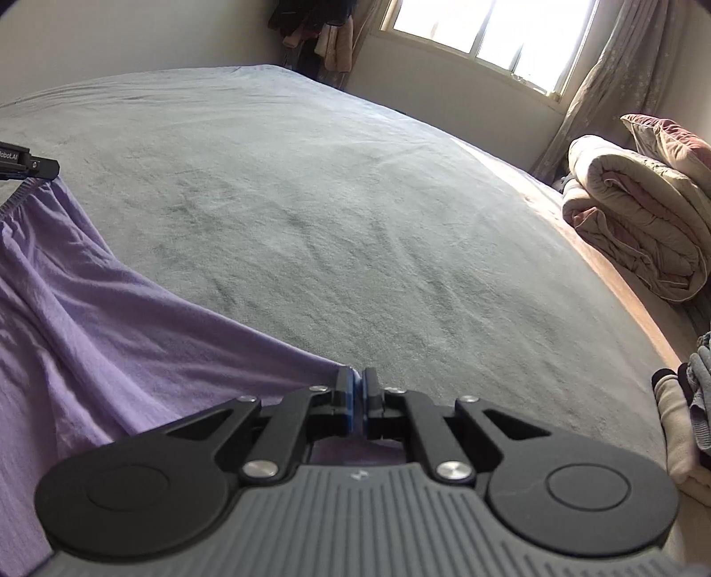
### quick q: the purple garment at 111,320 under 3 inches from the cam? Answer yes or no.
No

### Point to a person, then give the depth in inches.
I don't see a person.

